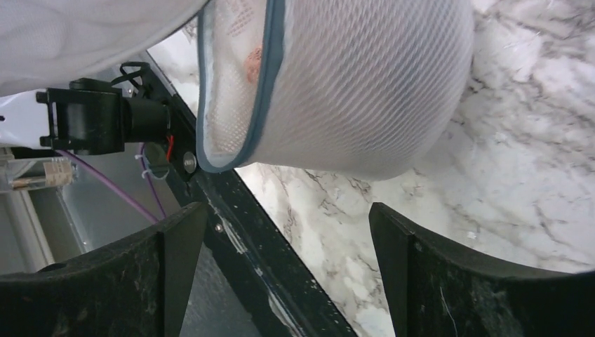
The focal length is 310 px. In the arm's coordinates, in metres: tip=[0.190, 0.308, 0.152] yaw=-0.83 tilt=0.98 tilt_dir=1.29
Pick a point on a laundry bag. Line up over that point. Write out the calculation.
Laundry bag: pixel (333, 75)
Where the gripper would land: (391, 180)
Error right in the image ≈ 0.028 m (measured in the arm's xy plane; from this camera angle, the point appears left of the landing spot)
Error up in the image ≈ 0.059 m
Image right, in the arm's axes = (cos(yaw), sin(yaw)) = (cos(-0.83), sin(-0.83)) = (0.675, -0.738)
Image up, in the arm's axes = (-sin(yaw), cos(yaw)) = (0.738, 0.675)
Move = error right · image right + error up · image up = 0.028 · (0.675, -0.738) + 0.059 · (0.738, 0.675) = (0.062, 0.019) m
Goal = tip + move = (0.190, 0.308) + (0.062, 0.019) = (0.252, 0.327) m
Distance to move = √(0.062² + 0.019²) = 0.065 m
Lined up before moving (within 0.02 m)? 0.065 ≥ 0.02, so no
